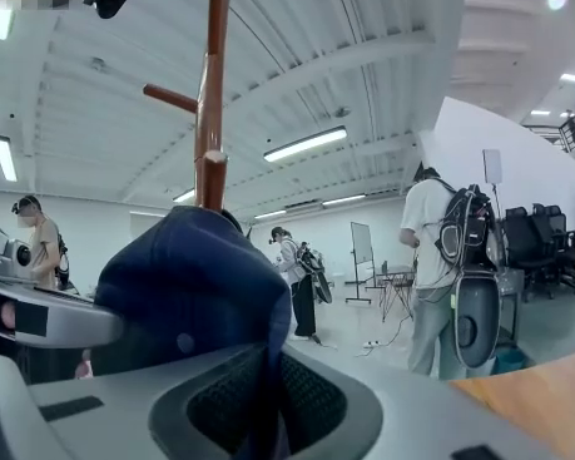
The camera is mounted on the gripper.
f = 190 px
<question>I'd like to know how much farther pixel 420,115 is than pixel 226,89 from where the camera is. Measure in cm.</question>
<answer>47 cm</answer>
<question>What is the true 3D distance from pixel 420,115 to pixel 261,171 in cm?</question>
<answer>294 cm</answer>
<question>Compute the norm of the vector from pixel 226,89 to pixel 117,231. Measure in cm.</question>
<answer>398 cm</answer>
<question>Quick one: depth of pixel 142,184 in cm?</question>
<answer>303 cm</answer>
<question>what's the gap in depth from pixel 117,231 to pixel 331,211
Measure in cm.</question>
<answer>245 cm</answer>
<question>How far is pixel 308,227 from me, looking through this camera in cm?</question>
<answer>619 cm</answer>
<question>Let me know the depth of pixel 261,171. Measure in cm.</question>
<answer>390 cm</answer>
